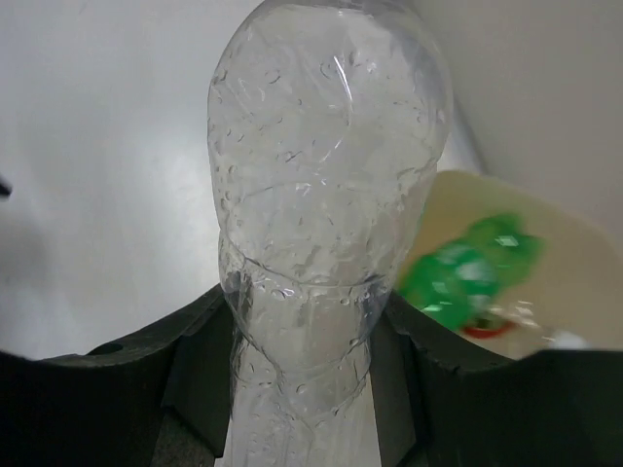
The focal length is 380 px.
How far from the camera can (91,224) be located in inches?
17.91

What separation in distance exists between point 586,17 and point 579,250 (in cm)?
27.6

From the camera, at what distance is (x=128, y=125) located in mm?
494

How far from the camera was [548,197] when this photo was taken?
1.682ft

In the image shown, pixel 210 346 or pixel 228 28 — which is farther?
pixel 228 28

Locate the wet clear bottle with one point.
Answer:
(320,186)

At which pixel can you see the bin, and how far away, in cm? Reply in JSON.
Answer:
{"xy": [565, 242], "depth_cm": 31.3}

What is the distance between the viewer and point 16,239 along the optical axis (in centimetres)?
43.3

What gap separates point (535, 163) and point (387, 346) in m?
0.523

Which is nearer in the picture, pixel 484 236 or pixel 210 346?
pixel 210 346

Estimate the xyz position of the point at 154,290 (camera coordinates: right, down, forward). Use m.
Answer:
(-0.198, 0.071, 0.454)

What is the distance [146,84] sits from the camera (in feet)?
1.682

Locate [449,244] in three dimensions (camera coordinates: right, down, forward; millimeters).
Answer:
(101, 11, 299)

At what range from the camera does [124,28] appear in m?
0.525

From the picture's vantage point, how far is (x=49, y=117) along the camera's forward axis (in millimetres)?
474

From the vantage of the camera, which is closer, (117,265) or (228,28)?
(117,265)

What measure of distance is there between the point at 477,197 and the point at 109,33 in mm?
528

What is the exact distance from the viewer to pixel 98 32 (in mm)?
516

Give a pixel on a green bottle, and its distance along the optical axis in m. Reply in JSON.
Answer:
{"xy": [467, 273], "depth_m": 0.275}
